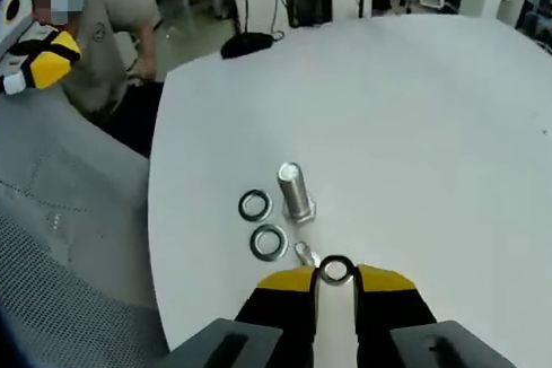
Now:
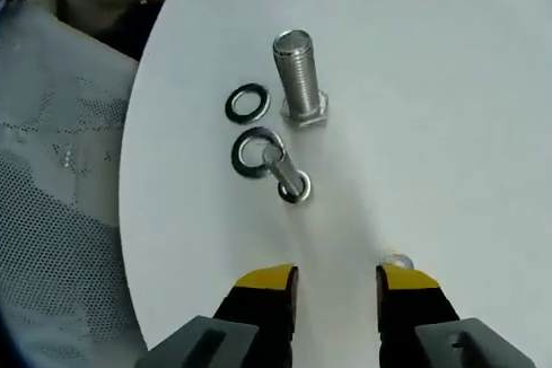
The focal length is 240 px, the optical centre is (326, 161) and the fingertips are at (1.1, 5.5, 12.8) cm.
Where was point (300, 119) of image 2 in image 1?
[297, 217]
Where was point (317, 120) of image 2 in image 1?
[309, 217]
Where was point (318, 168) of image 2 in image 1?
[315, 250]
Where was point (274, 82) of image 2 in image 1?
[274, 189]
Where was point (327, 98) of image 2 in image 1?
[315, 203]
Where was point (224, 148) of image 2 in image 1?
[242, 240]
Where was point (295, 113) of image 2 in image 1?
[293, 213]
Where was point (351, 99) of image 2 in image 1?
[334, 189]
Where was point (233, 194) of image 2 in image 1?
[253, 272]
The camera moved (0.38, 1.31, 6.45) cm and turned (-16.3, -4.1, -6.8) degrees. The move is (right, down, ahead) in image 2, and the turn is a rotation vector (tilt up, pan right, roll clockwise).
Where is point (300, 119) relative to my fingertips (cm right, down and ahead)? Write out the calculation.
Match in image 1: (297, 217)
Lens distortion: too large to triangulate
Depth by eye ≈ 14.7 cm
Right of the camera = (x - centre x) · depth / focal length = (300 - 326) · 14.7 / 240 = -1.6 cm
Down from the camera = (y - centre y) · depth / focal length = (119 - 161) · 14.7 / 240 = -2.6 cm
From the fingertips = (right, down, depth) - fingertips = (-1.6, -2.6, 14.7) - (1.1, 5.5, 12.8) = (-2.7, -8.1, 1.9) cm
Between the fingers? no
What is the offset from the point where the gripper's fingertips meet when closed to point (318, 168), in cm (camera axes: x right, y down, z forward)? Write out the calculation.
Match in image 1: (315, 250)
Lens distortion: small
Corrected for the turn = (315, 250) rotated by (16.3, 4.1, 6.8) degrees = (326, 177)
Parallax in y = 177 - 168 = 9 px, too small to triangulate
Depth by eye ≈ 14.6 cm
Right of the camera = (x - centre x) · depth / focal length = (318 - 326) · 14.6 / 240 = -0.5 cm
Down from the camera = (y - centre y) · depth / focal length = (168 - 161) · 14.6 / 240 = 0.4 cm
From the fingertips = (right, down, depth) - fingertips = (-0.5, 0.4, 14.6) - (1.1, 5.5, 12.8) = (-1.6, -5.1, 1.8) cm
Between the fingers? no
